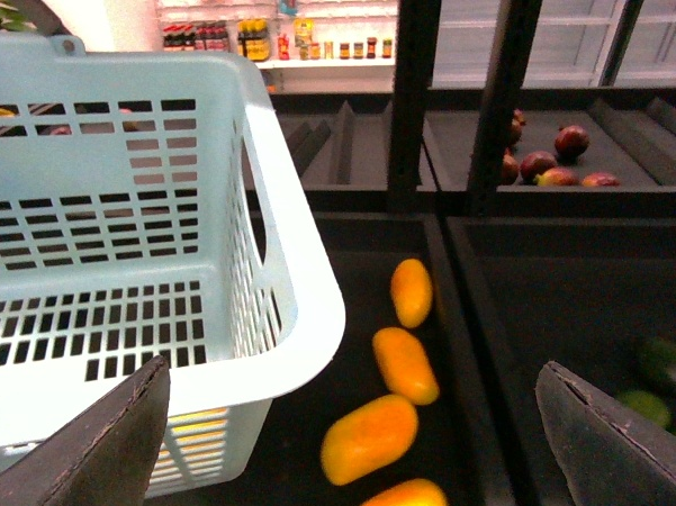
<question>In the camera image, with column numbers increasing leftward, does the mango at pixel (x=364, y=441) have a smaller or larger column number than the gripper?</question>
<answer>Smaller</answer>
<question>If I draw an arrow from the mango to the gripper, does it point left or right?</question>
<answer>Left</answer>
